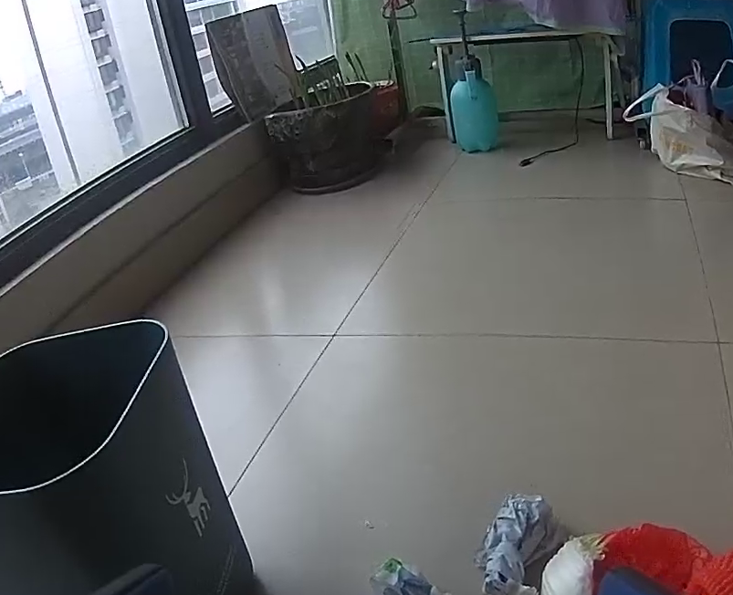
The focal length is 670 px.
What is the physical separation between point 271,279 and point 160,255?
0.899 feet

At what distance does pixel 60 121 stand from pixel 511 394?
111.1 cm

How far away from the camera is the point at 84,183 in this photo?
1322 mm

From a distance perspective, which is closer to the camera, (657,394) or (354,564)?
(354,564)

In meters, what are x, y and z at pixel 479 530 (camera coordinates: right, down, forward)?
(0.113, 0.231, 0.643)

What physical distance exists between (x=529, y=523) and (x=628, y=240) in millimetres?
778

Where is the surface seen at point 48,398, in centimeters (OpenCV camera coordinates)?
(-30.6, 8.6, 59.8)

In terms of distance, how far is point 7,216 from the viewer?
119.6cm

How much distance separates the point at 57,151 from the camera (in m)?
1.33

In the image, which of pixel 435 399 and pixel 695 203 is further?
pixel 695 203

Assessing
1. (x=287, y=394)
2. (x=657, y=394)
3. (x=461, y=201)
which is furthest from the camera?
(x=461, y=201)

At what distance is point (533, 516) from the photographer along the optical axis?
0.60m

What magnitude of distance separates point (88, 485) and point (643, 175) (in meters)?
1.50

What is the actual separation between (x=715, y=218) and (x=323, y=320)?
817mm

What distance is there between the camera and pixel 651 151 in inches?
67.55

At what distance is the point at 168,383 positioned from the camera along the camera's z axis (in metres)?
0.51

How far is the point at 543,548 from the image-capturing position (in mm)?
590

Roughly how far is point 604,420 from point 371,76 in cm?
178.2

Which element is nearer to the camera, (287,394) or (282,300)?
(287,394)

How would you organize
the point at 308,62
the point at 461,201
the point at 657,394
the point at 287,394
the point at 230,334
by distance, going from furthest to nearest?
the point at 308,62, the point at 461,201, the point at 230,334, the point at 287,394, the point at 657,394

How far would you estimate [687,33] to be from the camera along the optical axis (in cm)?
161.1

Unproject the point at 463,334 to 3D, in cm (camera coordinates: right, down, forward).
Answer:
(14.3, 5.4, 100.0)

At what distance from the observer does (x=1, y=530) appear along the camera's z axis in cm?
39.9
